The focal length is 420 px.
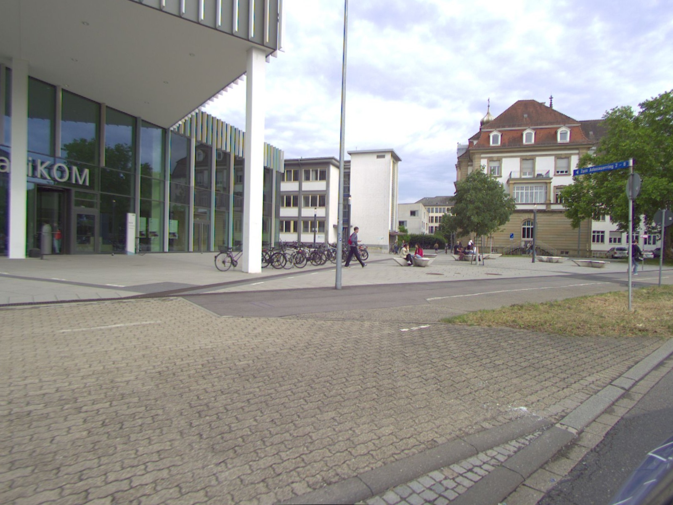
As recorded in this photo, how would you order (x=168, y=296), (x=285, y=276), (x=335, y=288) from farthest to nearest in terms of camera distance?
1. (x=285, y=276)
2. (x=335, y=288)
3. (x=168, y=296)

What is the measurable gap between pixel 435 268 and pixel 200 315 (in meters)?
14.9

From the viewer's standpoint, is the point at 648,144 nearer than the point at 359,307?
No

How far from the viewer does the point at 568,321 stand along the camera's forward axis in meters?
7.75

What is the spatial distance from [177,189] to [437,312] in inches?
941

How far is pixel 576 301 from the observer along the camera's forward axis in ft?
34.3

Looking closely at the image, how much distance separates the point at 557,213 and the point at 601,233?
861 inches

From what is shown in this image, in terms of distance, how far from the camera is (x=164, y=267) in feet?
51.9

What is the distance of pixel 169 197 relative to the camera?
2736 centimetres

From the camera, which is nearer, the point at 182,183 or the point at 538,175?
the point at 182,183

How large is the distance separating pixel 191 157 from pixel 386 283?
836 inches

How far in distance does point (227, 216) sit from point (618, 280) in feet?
87.1

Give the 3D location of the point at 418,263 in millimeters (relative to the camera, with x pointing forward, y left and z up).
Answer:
(22020, -4307, -546)

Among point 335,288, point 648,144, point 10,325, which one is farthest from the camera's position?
point 648,144

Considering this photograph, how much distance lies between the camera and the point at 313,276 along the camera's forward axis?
1437 centimetres

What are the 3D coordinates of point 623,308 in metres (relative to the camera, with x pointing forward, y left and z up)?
(9.50, -6.41, -1.21)

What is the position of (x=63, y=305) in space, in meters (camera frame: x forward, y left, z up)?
(7.34, 4.88, -0.91)

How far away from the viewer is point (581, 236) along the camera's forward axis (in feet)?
175

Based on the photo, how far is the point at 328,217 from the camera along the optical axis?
5236 centimetres

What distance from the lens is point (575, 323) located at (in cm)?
762

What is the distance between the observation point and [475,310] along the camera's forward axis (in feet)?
29.8

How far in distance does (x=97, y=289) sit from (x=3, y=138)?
42.2 ft

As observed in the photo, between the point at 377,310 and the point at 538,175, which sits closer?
the point at 377,310
